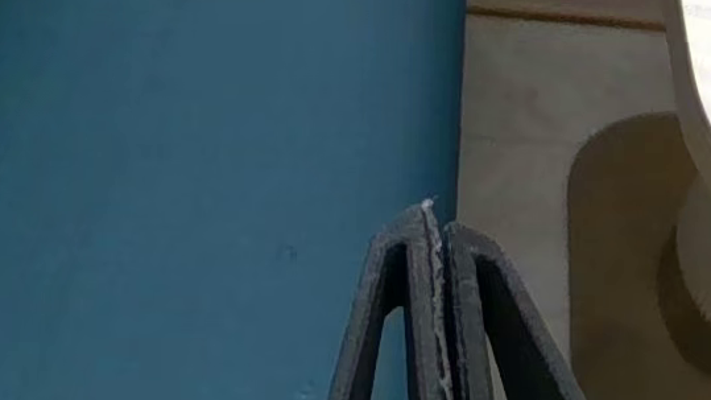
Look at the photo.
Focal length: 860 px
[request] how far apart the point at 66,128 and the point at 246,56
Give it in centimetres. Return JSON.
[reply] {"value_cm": 17.6}
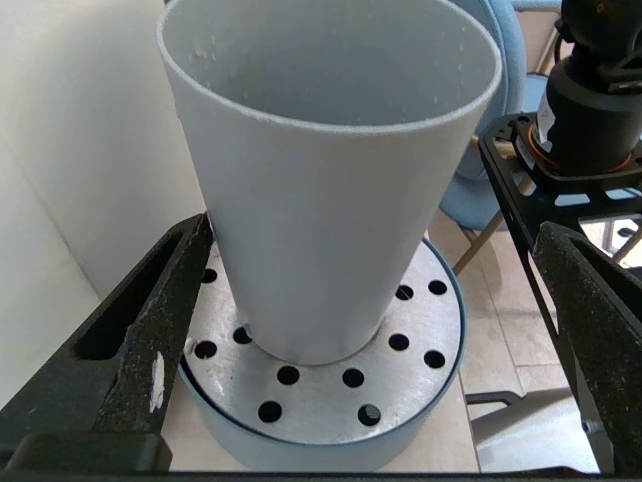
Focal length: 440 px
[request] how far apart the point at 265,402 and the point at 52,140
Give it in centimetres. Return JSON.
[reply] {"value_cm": 10.7}
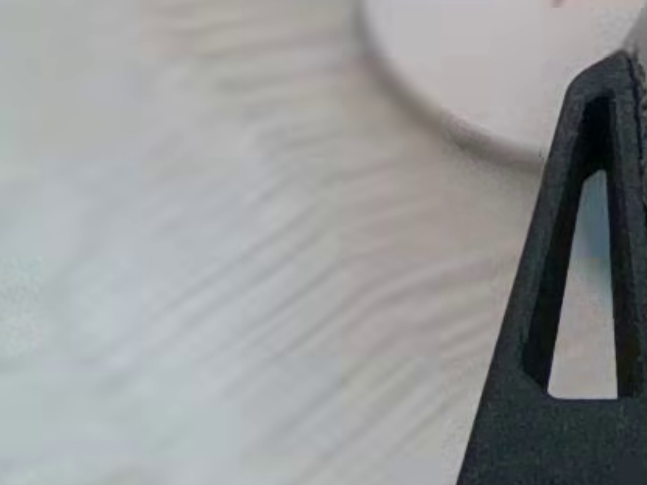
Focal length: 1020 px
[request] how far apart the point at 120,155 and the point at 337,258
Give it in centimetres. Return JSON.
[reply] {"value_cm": 12.2}
